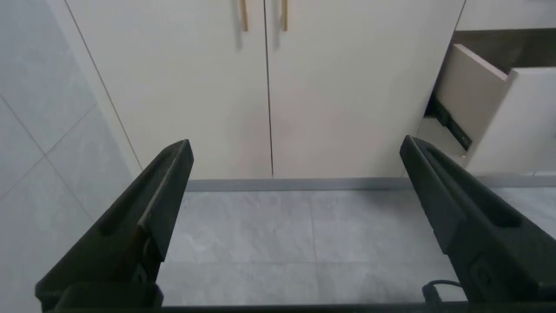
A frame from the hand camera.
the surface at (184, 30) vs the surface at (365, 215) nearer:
the surface at (184, 30)
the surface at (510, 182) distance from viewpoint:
976 mm
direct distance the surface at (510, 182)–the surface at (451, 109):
539 mm
